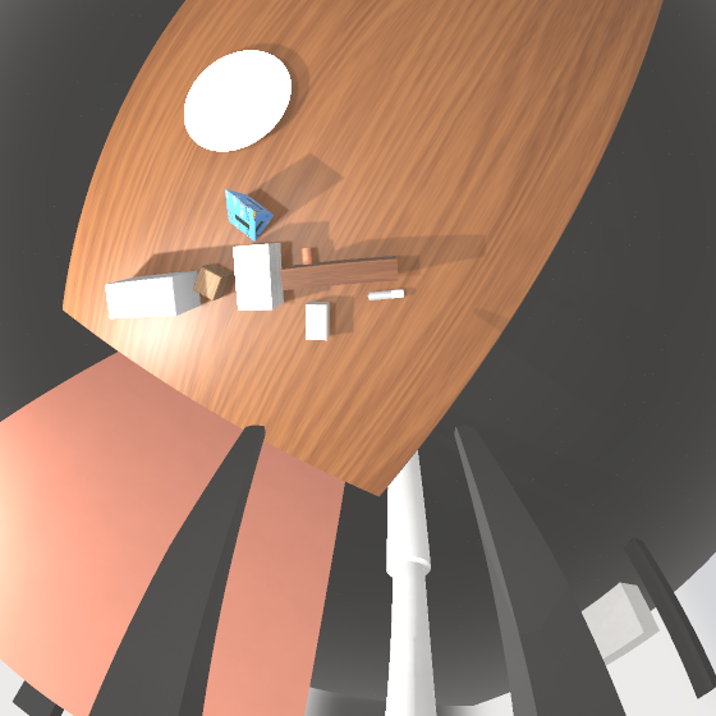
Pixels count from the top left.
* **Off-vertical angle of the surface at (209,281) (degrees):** 90°
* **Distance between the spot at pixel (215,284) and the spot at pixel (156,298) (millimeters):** 83 mm
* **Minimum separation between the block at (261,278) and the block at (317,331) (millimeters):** 35 mm
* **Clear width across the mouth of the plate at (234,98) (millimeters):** 152 mm
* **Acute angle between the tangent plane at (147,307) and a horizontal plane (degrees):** 0°
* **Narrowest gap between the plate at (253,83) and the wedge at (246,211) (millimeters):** 62 mm
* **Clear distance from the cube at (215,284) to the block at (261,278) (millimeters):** 25 mm
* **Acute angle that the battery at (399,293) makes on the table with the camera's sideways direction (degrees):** 7°
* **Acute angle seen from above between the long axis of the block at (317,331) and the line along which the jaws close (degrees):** 88°
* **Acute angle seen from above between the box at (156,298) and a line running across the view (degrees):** 0°
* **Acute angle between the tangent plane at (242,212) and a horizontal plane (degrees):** 56°
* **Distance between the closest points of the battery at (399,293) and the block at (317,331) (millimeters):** 51 mm
